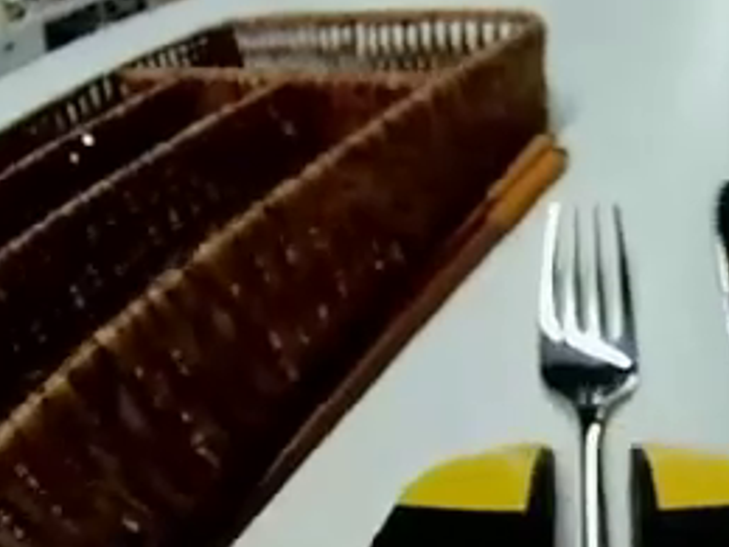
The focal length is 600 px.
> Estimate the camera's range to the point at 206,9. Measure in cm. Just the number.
86.9
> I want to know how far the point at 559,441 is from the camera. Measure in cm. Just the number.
13.1
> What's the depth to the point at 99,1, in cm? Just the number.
275.0
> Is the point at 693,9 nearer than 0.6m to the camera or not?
yes
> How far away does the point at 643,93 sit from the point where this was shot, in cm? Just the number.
28.7
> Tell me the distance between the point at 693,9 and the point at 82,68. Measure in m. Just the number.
0.711
